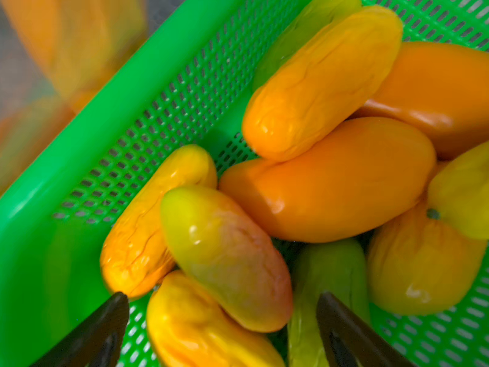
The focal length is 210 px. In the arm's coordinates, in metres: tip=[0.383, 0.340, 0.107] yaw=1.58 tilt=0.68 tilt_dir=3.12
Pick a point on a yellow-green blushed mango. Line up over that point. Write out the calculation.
Yellow-green blushed mango: pixel (222, 254)
Where the gripper would land: (227, 292)
Offset right in the picture ≈ -0.003 m
Offset up in the picture ≈ 0.019 m
Picture right, in the arm's axes = (cos(yaw), sin(yaw)) = (cos(1.58), sin(1.58)) = (-0.009, 1.000)
Picture up, in the arm's axes = (-sin(yaw), cos(yaw)) = (-1.000, -0.009)
Move = offset right * picture right + offset up * picture up = -0.003 * (-0.009, 1.000) + 0.019 * (-1.000, -0.009) = (-0.019, -0.003) m
New position = tip + move = (0.383, 0.340) + (-0.019, -0.003) = (0.364, 0.337) m
Distance to move = sqrt((-0.019)^2 + (-0.003)^2) = 0.019 m
Lined up already (within 0.02 m)? 0.019 < 0.02, so yes
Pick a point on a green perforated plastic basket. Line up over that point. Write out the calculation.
Green perforated plastic basket: pixel (23, 222)
Where the gripper would land: (227, 292)
Offset right in the picture ≈ -0.099 m
Offset up in the picture ≈ 0.032 m
Picture right, in the arm's axes = (cos(yaw), sin(yaw)) = (cos(1.58), sin(1.58)) = (-0.009, 1.000)
Picture up, in the arm's axes = (-sin(yaw), cos(yaw)) = (-1.000, -0.009)
Move = offset right * picture right + offset up * picture up = -0.099 * (-0.009, 1.000) + 0.032 * (-1.000, -0.009) = (-0.031, -0.099) m
New position = tip + move = (0.383, 0.340) + (-0.031, -0.099) = (0.352, 0.241) m
Distance to move = sqrt((-0.031)^2 + (-0.099)^2) = 0.104 m
Lined up already (within 0.02 m)? 0.104 >= 0.02, so no
